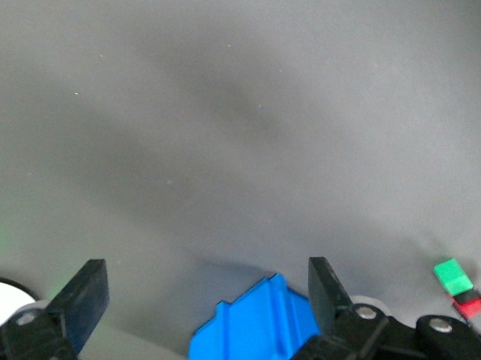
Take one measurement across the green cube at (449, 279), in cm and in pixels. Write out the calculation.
Real span ≈ 4.0 cm
Edge pixels: (442, 285), (463, 270)
Span in the image = √((463 - 442)² + (285 - 270)²) = 26 px
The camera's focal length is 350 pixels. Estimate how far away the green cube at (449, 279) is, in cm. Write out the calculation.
Depth = focal length × real span / span in the image = 350 × 4.0 / 26 = 53.8 cm
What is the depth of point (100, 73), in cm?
38.1
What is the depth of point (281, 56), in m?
0.372
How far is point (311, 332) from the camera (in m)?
0.541
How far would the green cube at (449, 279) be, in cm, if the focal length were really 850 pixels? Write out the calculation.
Depth = focal length × real span / span in the image = 850 × 4.0 / 26 = 130.8 cm
